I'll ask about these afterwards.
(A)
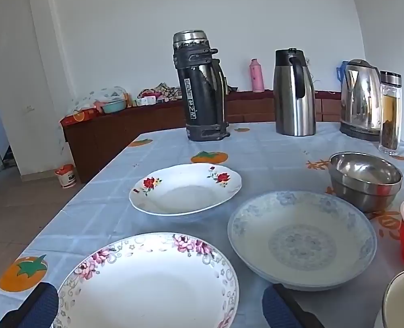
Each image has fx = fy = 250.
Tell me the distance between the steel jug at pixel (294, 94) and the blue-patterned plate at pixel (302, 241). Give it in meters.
Approximately 0.51 metres.

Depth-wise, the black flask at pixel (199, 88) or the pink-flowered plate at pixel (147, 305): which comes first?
The pink-flowered plate.

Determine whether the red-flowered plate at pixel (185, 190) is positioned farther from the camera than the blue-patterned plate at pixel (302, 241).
Yep.

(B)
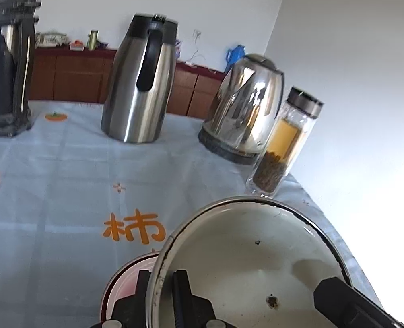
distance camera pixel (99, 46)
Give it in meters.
Approximately 1.99 metres.

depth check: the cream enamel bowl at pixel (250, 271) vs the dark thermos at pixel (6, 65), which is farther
The dark thermos.

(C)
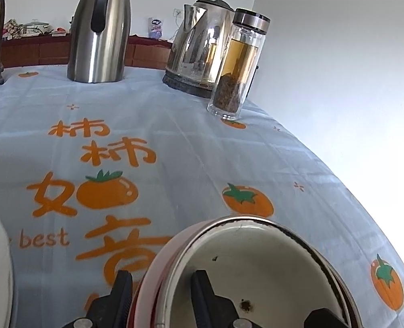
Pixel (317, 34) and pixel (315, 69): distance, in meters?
Approximately 0.32 metres.

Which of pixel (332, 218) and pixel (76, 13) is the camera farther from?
Pixel (76, 13).

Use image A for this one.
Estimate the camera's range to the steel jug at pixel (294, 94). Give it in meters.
Approximately 0.66 metres.

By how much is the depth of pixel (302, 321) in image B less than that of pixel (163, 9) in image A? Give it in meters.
2.31 metres.

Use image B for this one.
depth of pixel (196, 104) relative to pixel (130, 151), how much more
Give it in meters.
Approximately 1.85 metres.

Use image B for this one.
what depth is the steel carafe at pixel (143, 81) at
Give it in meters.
Approximately 0.40 metres.

